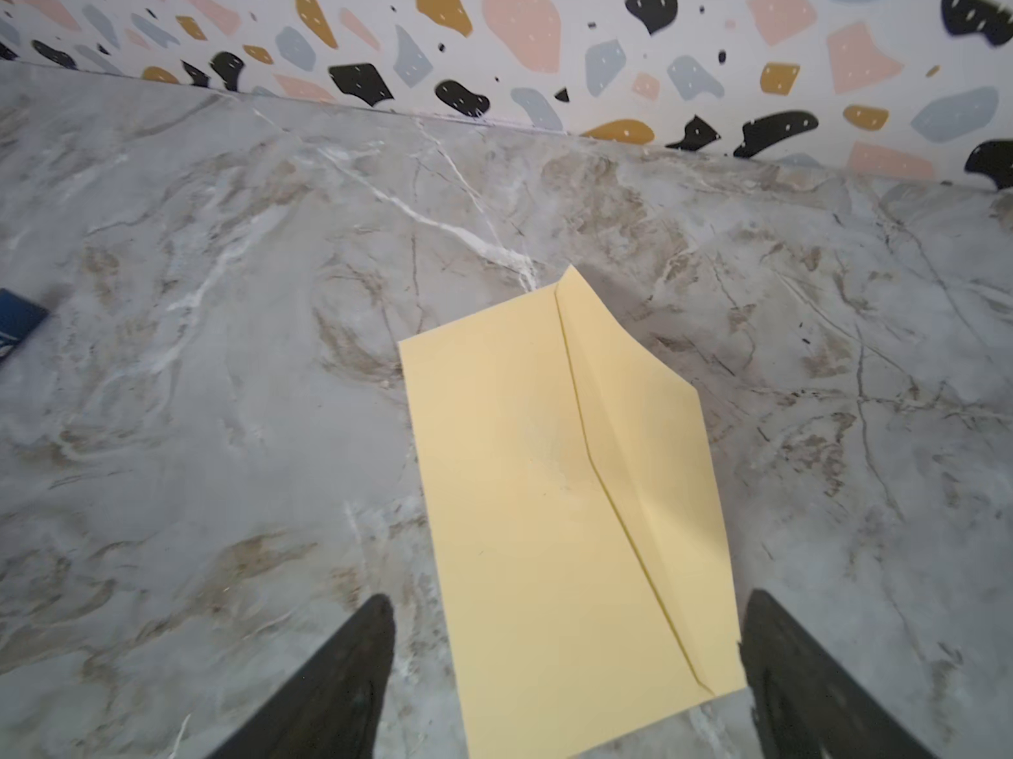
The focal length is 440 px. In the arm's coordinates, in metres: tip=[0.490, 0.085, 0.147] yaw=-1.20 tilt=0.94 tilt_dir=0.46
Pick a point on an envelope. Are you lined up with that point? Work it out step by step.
Envelope: at (529, 486)
Spot straight below the gripper: (599, 608)
Offset right in the image ≈ -0.035 m
Offset up in the image ≈ 0.056 m
Image right, in the arm's axes = (cos(yaw), sin(yaw)) = (cos(-1.20), sin(-1.20)) = (0.362, -0.932)
Image up, in the arm's axes = (-sin(yaw), cos(yaw)) = (0.932, 0.362)
Move = offset right * image right + offset up * image up = -0.035 * (0.362, -0.932) + 0.056 * (0.932, 0.362) = (0.040, 0.053) m
Target = tip + move = (0.490, 0.085) + (0.040, 0.053) = (0.530, 0.138) m
Length of the move = sqrt(0.040^2 + 0.053^2) = 0.066 m
Lined up (within 0.02 m)? 0.066 >= 0.02, so no
